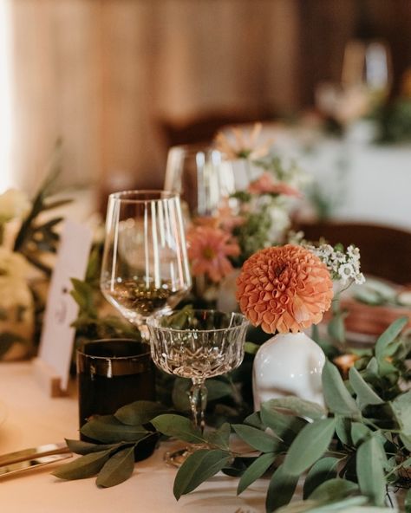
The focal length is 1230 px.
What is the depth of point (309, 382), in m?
1.112
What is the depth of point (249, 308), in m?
1.096
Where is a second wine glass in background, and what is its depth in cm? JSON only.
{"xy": [144, 255], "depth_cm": 124.1}
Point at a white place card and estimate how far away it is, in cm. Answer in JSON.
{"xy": [62, 308], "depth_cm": 139.7}
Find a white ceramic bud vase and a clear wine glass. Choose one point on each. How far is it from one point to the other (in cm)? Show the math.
White ceramic bud vase: pixel (288, 369), depth ≈ 111.1 cm
Clear wine glass: pixel (198, 353), depth ≈ 111.8 cm
Offset in the image plane ≈ 8.3 cm
Depth offset = 111.8 - 111.1 = 0.7 cm
Distance = sqrt(offset in the image plane^2 + depth offset^2) = sqrt(8.3^2 + 0.7^2) = 8.3 cm
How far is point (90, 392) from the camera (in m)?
1.170
